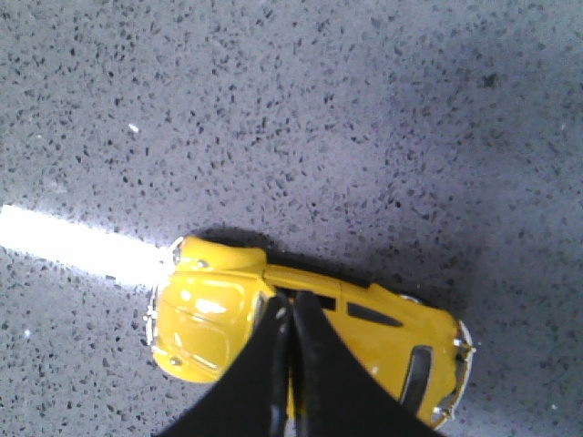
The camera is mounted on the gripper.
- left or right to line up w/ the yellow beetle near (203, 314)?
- Left.
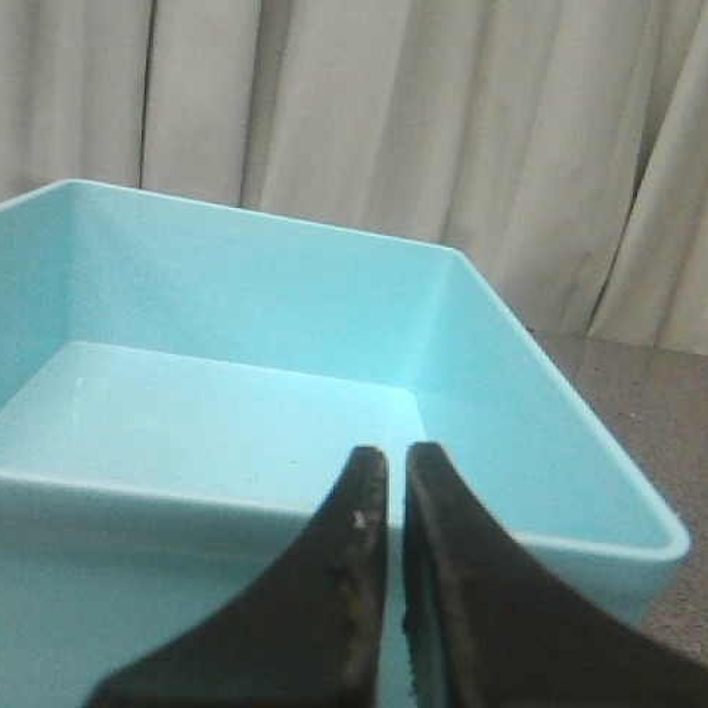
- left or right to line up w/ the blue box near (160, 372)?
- Left.
